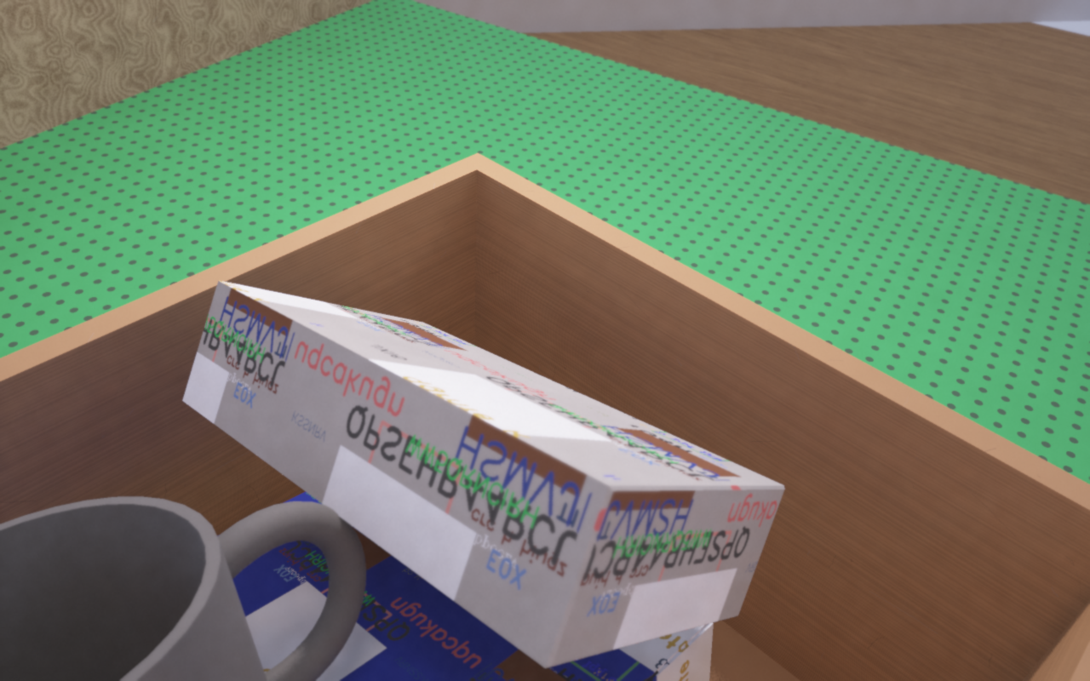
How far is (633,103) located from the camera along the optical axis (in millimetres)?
842

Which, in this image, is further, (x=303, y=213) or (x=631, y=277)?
(x=303, y=213)

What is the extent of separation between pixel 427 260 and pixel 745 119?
533 millimetres

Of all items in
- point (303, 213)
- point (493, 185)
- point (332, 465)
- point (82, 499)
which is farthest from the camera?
point (303, 213)

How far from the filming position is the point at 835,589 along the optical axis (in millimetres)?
347

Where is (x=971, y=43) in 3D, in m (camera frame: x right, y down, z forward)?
(1.780, -1.239, 3.609)

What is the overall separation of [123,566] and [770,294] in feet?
1.608

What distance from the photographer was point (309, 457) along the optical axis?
23.6 centimetres

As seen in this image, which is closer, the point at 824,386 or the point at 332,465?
the point at 332,465

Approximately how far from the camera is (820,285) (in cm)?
62.9

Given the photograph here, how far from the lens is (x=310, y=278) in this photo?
0.344 meters

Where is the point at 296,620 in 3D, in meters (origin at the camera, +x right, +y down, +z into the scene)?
(-0.081, 0.091, 0.282)

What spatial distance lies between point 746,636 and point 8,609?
30.4 centimetres

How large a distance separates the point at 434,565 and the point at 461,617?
87 mm

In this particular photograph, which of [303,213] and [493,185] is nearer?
[493,185]

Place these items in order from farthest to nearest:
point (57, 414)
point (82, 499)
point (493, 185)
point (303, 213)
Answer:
point (303, 213), point (493, 185), point (82, 499), point (57, 414)

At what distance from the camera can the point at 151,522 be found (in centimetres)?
20.7

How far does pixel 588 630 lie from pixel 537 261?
0.222m

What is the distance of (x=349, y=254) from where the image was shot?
0.354m

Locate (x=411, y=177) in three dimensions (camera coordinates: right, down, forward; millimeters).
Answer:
(-109, -134, 709)

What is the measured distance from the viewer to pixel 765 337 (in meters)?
0.314

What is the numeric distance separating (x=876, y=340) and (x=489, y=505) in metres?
0.457

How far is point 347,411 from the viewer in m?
0.229
